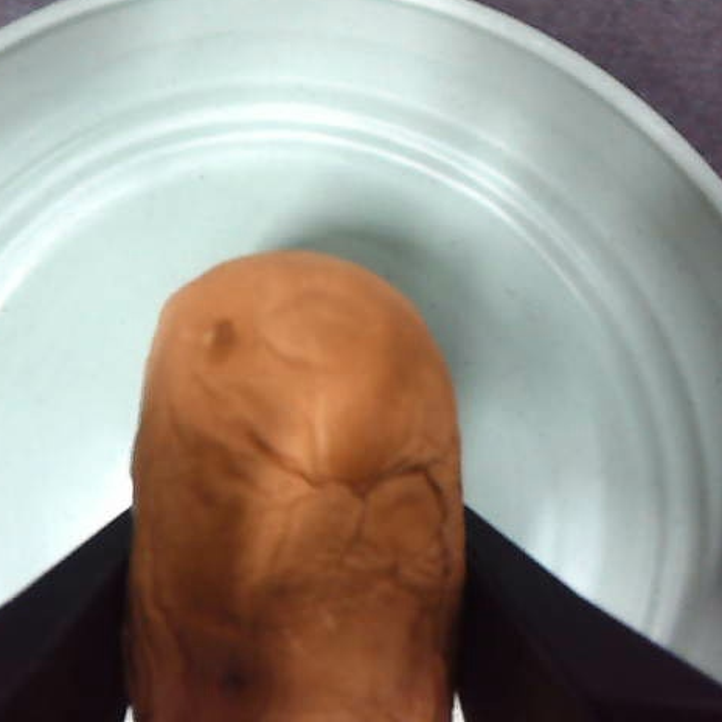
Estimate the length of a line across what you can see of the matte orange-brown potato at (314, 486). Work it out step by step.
True size ~ 4.5 cm
Edges: (134, 486), (458, 486)
Size in pixels = 458 - 134 = 324 px
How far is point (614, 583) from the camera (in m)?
0.131
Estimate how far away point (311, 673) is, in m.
0.083
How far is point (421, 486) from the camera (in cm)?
9.1
